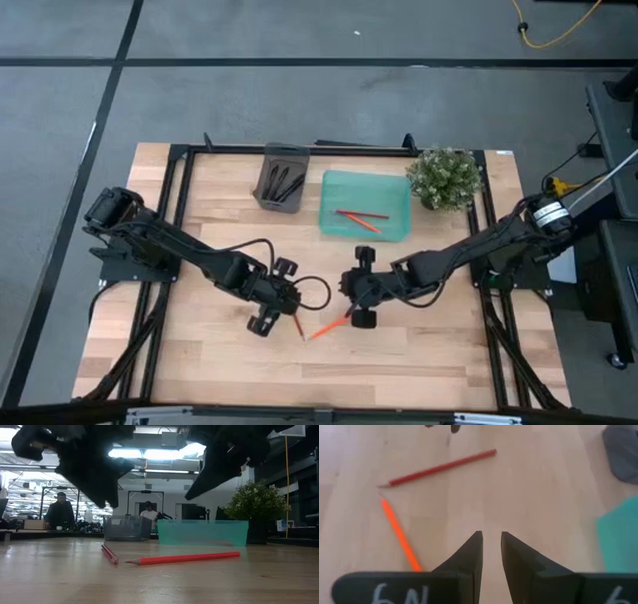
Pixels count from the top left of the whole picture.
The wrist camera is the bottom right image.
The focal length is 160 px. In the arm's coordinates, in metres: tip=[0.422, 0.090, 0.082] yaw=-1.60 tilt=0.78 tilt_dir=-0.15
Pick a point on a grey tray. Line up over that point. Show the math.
Grey tray: at (623, 450)
Where the gripper would land: (478, 559)
Error right in the picture ~ 0.233 m
Error up in the picture ~ 0.170 m
Picture right, in the arm's axes = (cos(yaw), sin(yaw)) = (cos(-1.60), sin(-1.60)) = (-0.029, -1.000)
Picture up, in the arm's axes = (-sin(yaw), cos(yaw)) = (1.000, -0.029)
Move = error right * picture right + error up * picture up = 0.233 * (-0.029, -1.000) + 0.170 * (1.000, -0.029) = (0.163, -0.238) m
Target = tip + move = (0.422, 0.090) + (0.163, -0.238) = (0.585, -0.148) m
Length of the move = sqrt(0.163**2 + (-0.238)**2) = 0.288 m
Lined up to begin with (within 0.02 m)? 0.288 >= 0.02, so no
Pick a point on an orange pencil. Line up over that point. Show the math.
Orange pencil: at (398, 537)
Where the gripper would land: (478, 559)
Error right in the picture ~ -0.094 m
Error up in the picture ~ 0.022 m
Picture right, in the arm's axes = (cos(yaw), sin(yaw)) = (cos(-1.60), sin(-1.60)) = (-0.029, -1.000)
Picture up, in the arm's axes = (-sin(yaw), cos(yaw)) = (1.000, -0.029)
Move = error right * picture right + error up * picture up = -0.094 * (-0.029, -1.000) + 0.022 * (1.000, -0.029) = (0.025, 0.093) m
Target = tip + move = (0.422, 0.090) + (0.025, 0.093) = (0.447, 0.183) m
Length of the move = sqrt(0.025**2 + 0.093**2) = 0.096 m
Lined up to begin with (within 0.02 m)? 0.096 >= 0.02, so no
